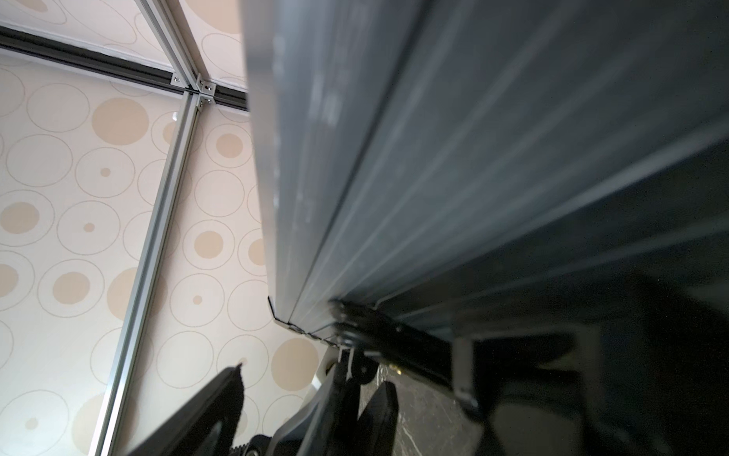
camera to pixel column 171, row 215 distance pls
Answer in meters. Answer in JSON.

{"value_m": 0.560}

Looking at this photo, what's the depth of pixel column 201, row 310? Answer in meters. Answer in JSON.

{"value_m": 0.557}

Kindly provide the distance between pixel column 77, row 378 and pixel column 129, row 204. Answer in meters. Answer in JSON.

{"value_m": 0.321}

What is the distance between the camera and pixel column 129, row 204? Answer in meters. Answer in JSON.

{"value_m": 0.548}

